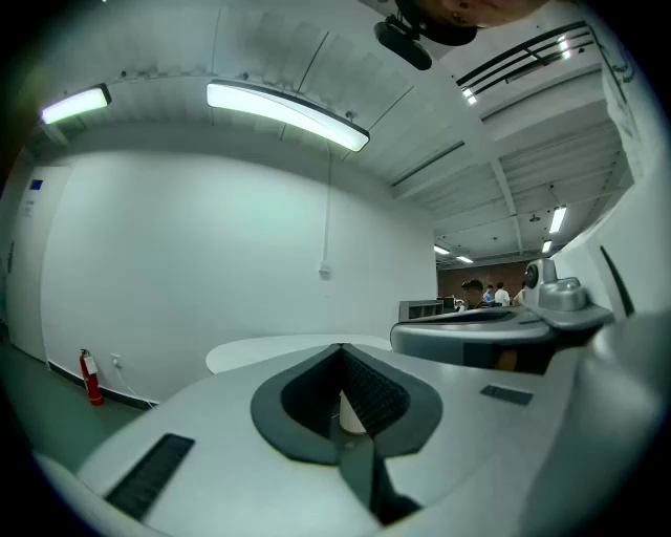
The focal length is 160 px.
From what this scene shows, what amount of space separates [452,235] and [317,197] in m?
3.633

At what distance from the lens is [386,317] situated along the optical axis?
1671 mm

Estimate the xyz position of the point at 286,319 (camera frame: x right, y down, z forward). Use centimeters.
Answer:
(-39.7, 41.1, 118.8)

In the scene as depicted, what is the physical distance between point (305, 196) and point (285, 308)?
1.014 m

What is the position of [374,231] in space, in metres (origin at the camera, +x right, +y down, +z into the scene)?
(0.428, -0.411, 1.735)

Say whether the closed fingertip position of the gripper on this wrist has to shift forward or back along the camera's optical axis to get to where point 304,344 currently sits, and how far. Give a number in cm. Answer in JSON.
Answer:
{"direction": "forward", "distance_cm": 89.3}

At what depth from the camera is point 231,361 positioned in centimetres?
61.1

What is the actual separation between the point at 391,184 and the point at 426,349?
2359 millimetres

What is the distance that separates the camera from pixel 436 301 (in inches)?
77.51

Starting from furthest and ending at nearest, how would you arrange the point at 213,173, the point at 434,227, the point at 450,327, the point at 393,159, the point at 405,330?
the point at 434,227 > the point at 393,159 > the point at 213,173 > the point at 405,330 > the point at 450,327

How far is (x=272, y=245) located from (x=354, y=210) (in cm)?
94.5

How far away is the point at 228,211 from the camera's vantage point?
3.473 ft

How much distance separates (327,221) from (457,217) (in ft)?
8.881

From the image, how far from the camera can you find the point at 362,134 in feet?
3.121

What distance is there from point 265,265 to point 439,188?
2447 mm

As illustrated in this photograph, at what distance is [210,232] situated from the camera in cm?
98.5

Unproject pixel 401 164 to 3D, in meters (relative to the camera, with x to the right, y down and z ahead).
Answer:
(0.758, -1.227, 1.603)

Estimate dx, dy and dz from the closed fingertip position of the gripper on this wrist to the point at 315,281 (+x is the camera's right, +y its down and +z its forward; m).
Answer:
(-0.195, 0.067, 1.229)

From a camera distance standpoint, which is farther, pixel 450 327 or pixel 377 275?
pixel 377 275

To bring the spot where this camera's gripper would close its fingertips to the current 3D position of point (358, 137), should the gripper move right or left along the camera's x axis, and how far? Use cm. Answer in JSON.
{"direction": "right", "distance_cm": 14.9}

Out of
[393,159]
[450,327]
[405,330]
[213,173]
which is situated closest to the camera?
[450,327]

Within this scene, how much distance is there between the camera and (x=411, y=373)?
61 millimetres

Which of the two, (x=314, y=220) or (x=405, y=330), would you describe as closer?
(x=405, y=330)

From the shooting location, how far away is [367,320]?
60.86 inches

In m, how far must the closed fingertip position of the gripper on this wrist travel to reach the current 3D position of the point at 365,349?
0.015

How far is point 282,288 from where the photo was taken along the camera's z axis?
47.44 inches

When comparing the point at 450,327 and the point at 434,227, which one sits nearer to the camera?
the point at 450,327
